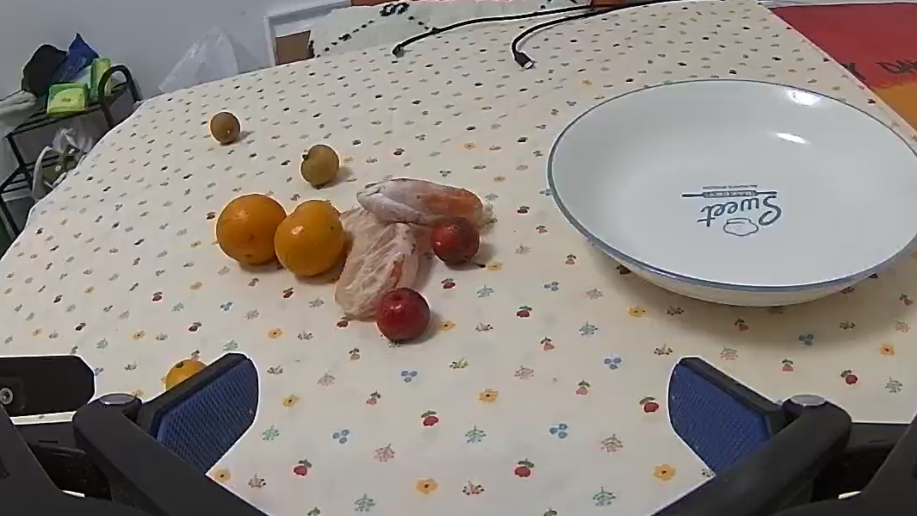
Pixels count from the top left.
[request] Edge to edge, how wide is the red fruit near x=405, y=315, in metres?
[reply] 0.025
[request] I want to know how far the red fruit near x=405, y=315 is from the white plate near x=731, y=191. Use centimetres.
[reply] 19.9
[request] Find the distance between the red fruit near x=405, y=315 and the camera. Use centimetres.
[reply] 29.5
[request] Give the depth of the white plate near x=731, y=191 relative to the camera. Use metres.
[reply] 0.349
